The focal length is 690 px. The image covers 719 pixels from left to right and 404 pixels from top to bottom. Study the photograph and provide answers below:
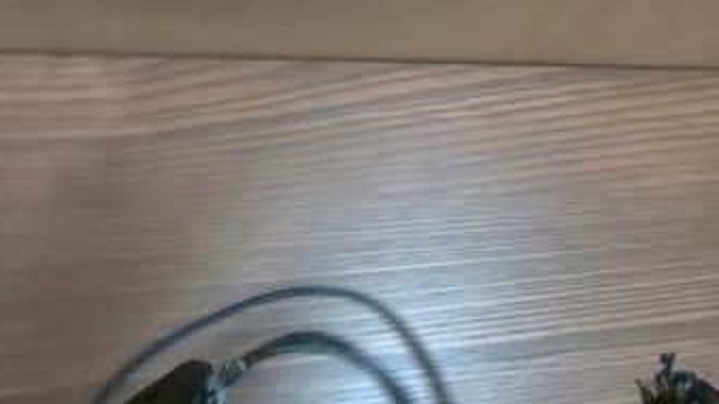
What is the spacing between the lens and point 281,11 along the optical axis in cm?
34.8

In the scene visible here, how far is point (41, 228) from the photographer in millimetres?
358

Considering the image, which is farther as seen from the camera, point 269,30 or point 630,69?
point 630,69

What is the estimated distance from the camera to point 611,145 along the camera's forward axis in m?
0.413

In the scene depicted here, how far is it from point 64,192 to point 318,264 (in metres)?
0.130

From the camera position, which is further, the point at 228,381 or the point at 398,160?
the point at 398,160

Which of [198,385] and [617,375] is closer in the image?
[198,385]

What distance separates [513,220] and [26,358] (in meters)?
0.253

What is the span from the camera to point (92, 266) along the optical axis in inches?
14.06

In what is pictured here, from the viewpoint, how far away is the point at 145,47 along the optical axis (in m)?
0.380

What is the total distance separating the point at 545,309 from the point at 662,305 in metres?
0.075

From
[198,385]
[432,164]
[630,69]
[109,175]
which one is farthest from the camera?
[630,69]

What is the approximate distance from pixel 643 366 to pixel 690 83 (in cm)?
18.9

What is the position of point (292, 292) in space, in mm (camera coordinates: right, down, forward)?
(-33, 46, 365)

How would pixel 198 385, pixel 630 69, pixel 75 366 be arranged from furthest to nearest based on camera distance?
pixel 630 69 > pixel 75 366 > pixel 198 385

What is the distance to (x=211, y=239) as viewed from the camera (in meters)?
0.368

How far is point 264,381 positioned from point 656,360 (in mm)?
217

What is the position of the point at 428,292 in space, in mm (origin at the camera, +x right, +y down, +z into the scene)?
(38, 48, 376)

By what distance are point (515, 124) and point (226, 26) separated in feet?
0.570

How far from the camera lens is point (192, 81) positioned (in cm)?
38.6

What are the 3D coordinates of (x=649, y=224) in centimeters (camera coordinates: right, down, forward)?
(17.7, 1.4, 40.4)

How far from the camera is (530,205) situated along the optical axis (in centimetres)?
39.6

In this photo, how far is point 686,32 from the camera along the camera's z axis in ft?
1.273
